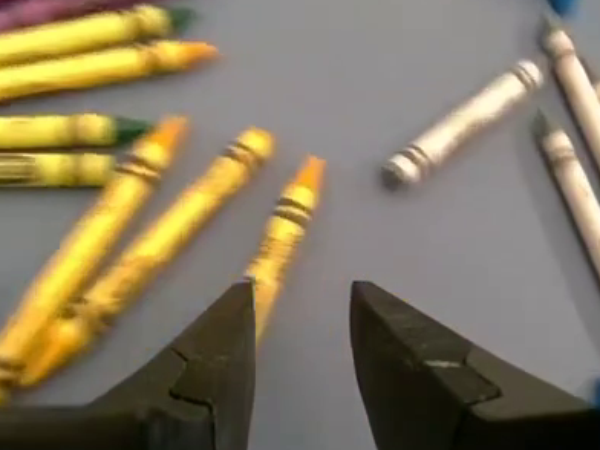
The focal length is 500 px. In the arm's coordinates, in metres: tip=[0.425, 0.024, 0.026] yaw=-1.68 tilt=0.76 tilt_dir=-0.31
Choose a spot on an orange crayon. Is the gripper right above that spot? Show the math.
Orange crayon: at (285, 231)
Going straight down, the gripper lands at: (276, 335)
Gap right in the picture ≈ 0.001 m
Gap up in the picture ≈ 0.027 m
Picture right, in the arm's axes = (cos(yaw), sin(yaw)) = (cos(-1.68), sin(-1.68)) = (-0.109, -0.994)
Picture up, in the arm's axes = (-sin(yaw), cos(yaw)) = (0.994, -0.109)
Move = gap right * picture right + gap up * picture up = 0.001 * (-0.109, -0.994) + 0.027 * (0.994, -0.109) = (0.027, -0.004) m
Goal = tip + move = (0.425, 0.024) + (0.027, -0.004) = (0.452, 0.020) m
Length of the move = sqrt(0.027^2 + (-0.004)^2) = 0.027 m
Lined up (within 0.02 m)? 0.027 >= 0.02, so no
